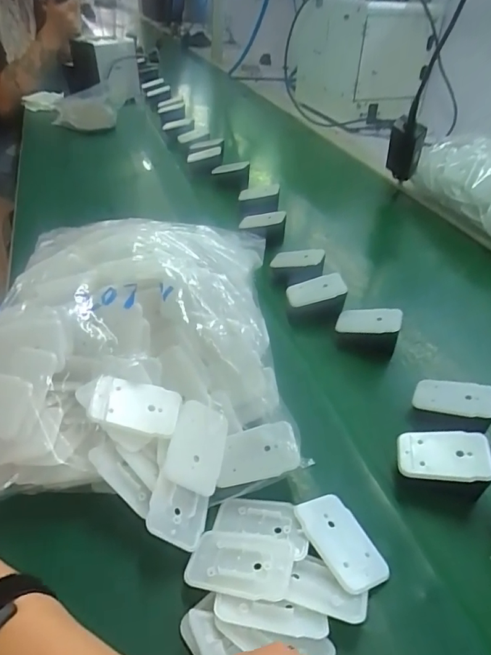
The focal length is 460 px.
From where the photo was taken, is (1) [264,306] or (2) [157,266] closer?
(2) [157,266]

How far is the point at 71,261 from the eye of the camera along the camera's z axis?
1.369 feet

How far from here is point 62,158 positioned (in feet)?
3.672

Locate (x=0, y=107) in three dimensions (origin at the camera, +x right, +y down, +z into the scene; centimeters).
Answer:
(-58.5, -52.8, 110.3)

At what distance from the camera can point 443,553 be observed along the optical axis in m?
0.336

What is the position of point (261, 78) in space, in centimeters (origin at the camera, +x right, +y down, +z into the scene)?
(4.6, -70.3, 129.9)

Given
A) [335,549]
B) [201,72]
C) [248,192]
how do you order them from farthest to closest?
[201,72]
[248,192]
[335,549]

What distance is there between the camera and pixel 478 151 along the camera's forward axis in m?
0.682

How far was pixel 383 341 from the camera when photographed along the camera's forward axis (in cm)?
49.2

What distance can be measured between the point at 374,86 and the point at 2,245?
1.149 m

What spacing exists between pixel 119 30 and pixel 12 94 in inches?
42.49

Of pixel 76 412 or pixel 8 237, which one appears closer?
pixel 76 412

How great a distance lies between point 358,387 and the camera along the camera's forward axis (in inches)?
18.57

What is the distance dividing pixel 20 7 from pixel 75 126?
0.425 metres

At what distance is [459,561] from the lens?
0.330 m

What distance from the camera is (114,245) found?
0.424m

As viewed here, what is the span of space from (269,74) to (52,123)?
2.092 feet

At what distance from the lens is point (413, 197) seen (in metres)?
0.795

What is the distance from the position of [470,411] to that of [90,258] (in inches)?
14.14

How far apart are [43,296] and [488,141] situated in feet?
2.181

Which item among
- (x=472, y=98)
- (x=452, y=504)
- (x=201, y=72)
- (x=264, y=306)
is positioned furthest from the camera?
(x=201, y=72)

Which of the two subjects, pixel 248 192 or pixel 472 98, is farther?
pixel 472 98

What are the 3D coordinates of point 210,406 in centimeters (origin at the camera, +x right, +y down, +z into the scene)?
(-2.9, 6.4, 37.4)
